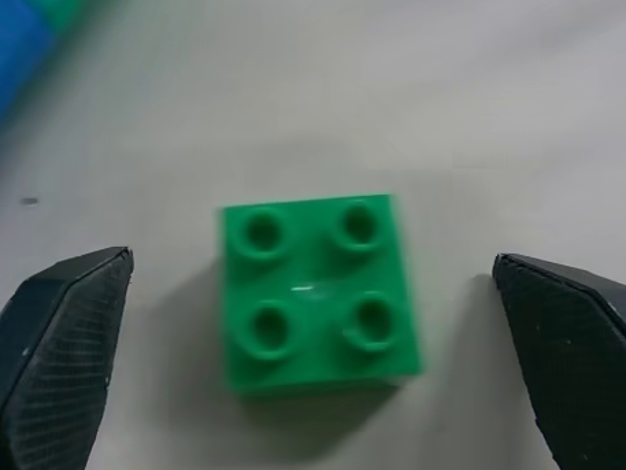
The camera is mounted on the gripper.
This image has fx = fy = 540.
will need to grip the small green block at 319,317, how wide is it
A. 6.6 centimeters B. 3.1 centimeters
B. 3.1 centimeters

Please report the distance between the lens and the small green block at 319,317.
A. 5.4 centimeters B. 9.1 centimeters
B. 9.1 centimeters

